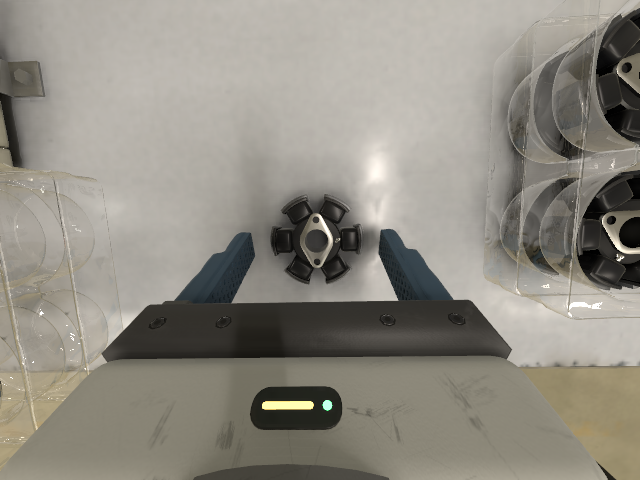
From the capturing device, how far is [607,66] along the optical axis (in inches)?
4.68

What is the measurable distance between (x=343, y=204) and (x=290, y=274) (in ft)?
0.213

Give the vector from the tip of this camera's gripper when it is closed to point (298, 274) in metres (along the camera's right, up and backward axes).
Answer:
(-0.013, -0.024, -0.005)

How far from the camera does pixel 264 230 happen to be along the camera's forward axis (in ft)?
0.612

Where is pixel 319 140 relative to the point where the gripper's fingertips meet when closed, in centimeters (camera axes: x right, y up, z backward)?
(0.3, 8.0, -1.3)

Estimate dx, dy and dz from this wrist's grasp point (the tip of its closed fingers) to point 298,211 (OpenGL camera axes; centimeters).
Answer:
(-1.3, 2.3, 0.1)

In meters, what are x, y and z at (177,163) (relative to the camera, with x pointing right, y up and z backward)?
(-0.114, 0.061, -0.181)

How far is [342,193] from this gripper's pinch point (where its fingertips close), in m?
0.048

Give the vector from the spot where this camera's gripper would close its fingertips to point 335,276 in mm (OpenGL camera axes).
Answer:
(15, -25, -5)

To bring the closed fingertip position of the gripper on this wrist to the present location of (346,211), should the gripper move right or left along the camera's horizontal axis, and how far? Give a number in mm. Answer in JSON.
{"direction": "right", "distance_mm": 22}

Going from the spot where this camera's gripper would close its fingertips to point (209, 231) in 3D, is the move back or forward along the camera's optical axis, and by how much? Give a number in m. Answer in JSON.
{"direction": "forward", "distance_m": 0.024}

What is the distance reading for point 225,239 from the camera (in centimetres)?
18.8

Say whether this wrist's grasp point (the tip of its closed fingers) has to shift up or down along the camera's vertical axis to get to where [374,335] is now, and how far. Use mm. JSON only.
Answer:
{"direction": "down", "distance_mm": 25}

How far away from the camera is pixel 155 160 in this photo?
0.595 ft

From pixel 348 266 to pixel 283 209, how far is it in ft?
0.213

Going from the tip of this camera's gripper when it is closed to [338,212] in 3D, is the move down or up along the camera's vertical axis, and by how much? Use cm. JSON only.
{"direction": "up", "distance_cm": 2.2}

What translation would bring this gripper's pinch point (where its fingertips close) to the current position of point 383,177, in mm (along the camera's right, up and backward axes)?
(53, 52, -15)

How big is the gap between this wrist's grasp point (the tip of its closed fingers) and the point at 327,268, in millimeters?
21

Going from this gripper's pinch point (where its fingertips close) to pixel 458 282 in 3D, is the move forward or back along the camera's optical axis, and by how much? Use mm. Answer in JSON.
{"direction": "forward", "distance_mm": 25}

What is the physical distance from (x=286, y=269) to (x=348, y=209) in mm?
63
